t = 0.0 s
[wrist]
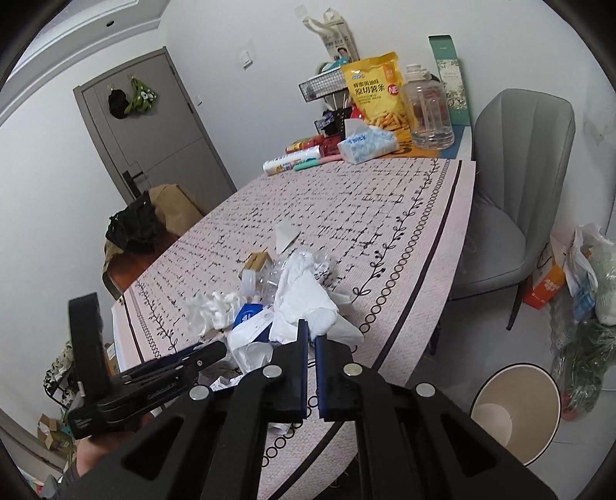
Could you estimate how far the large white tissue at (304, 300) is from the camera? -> The depth is 14.8 centimetres.
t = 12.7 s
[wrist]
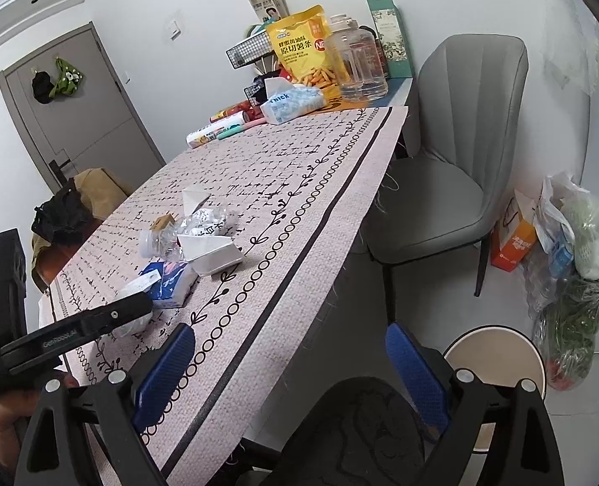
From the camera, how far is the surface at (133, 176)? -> 163.6 centimetres from the camera.
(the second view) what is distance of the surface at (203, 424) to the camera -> 12.7 centimetres from the camera.
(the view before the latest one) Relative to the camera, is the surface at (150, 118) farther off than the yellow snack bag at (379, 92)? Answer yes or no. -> Yes
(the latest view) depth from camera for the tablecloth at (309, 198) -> 27.0 centimetres or so.
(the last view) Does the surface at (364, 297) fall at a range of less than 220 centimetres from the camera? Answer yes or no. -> Yes
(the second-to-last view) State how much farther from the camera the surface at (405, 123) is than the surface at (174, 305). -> Depth difference is 21.5 centimetres.
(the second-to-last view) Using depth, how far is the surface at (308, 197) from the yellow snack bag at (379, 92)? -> They're about 42.8 centimetres apart.
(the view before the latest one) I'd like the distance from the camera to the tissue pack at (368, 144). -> 51.2 centimetres.
